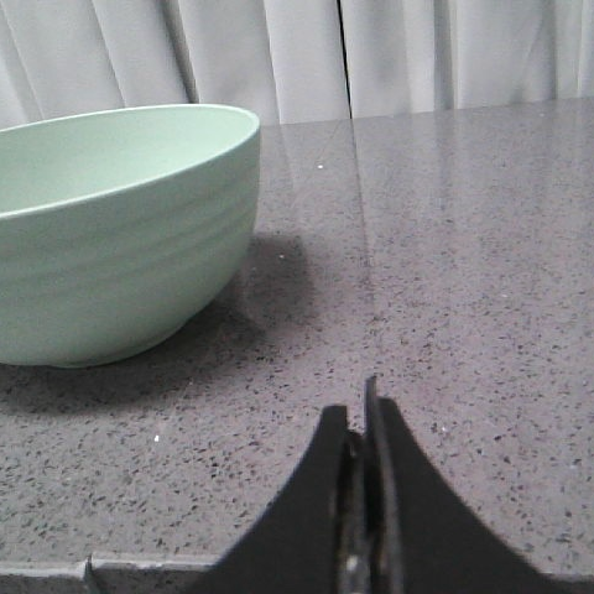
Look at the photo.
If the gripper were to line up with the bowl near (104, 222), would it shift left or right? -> Left.
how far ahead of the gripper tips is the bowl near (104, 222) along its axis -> About 121 millimeters.
